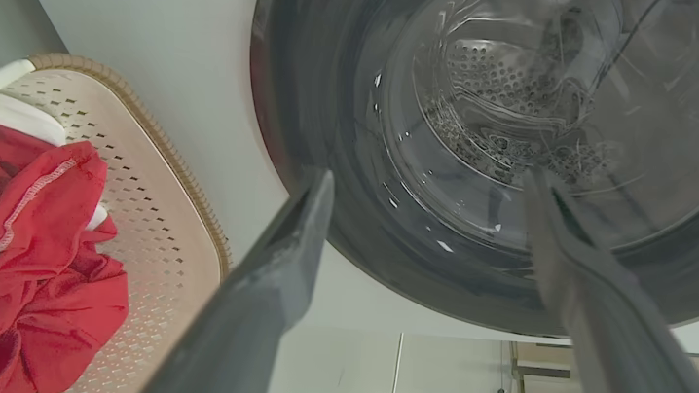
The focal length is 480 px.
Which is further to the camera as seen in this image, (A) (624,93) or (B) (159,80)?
(B) (159,80)

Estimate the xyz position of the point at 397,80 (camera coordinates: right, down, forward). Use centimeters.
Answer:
(4.2, -9.9, 40.0)

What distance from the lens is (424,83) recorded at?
40.8 centimetres

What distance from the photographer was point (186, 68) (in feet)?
1.51

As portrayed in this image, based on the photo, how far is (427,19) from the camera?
363 millimetres

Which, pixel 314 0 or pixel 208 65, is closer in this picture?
pixel 314 0

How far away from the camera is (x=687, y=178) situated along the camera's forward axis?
0.37 meters

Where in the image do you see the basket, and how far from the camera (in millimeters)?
(150, 204), 494 millimeters

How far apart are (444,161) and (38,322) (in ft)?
1.23

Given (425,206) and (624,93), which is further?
(425,206)

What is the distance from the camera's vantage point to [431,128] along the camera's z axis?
1.447 ft

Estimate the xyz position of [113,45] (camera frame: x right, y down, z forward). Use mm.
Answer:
(-221, -144, 474)

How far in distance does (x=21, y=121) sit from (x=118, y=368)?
9.37 inches

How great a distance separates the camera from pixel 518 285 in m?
0.48

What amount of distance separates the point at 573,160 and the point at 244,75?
31.8 cm

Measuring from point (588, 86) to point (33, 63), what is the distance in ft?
1.38

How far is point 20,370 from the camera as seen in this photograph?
0.42 meters

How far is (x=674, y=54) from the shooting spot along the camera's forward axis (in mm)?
326
